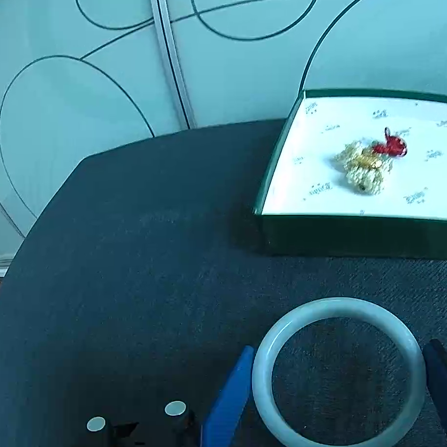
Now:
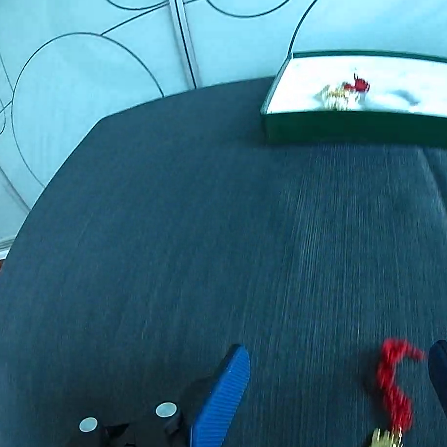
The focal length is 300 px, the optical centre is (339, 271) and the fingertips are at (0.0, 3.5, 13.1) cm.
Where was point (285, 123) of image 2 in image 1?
[290, 225]
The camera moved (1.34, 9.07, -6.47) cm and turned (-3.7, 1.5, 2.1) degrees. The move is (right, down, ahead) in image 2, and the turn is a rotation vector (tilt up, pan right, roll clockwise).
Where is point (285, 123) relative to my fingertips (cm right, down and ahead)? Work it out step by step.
In image 1: (290, 225)
Lens distortion: too large to triangulate
Depth ≈ 22.8 cm
Right of the camera ≈ -4.5 cm
Down from the camera ≈ -12.5 cm
Offset = (right, down, depth) - fingertips = (-4.5, -12.5, 22.8) - (0.0, 3.5, 13.1) = (-4.5, -16.0, 9.7) cm
Between the fingers? no
